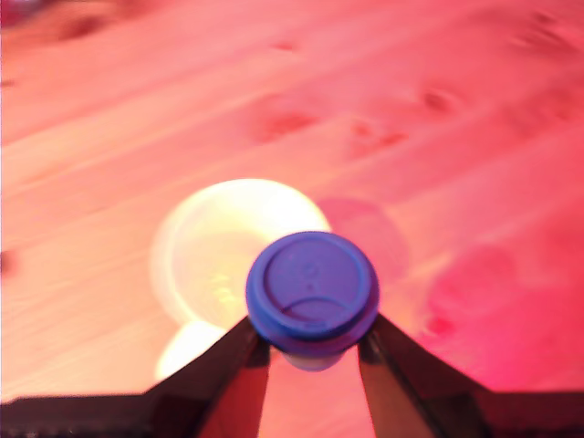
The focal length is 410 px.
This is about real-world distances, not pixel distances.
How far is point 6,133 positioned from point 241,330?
13.26 inches

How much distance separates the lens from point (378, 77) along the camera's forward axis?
14.03 inches

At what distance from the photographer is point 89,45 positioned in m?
0.383

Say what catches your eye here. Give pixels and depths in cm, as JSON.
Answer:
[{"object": "coffee cup", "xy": [238, 245], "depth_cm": 25.6}]

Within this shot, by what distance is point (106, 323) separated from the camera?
26.6 cm

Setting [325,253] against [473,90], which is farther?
[473,90]

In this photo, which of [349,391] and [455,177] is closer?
[349,391]

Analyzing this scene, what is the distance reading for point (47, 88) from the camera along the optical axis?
360 millimetres

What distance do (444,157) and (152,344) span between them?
24.7 centimetres

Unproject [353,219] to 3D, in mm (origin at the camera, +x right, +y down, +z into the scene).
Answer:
(42, -2, 295)

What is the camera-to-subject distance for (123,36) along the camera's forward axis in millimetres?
388

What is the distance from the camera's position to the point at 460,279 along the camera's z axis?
273 mm

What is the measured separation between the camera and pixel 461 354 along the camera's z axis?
0.252m

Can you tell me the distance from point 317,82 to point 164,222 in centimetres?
17.5

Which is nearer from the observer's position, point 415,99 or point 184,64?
point 415,99

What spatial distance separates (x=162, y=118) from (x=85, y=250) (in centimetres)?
12.4

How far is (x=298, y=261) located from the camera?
10.0 cm

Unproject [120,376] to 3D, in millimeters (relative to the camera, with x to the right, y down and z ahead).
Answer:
(-105, 93, 251)
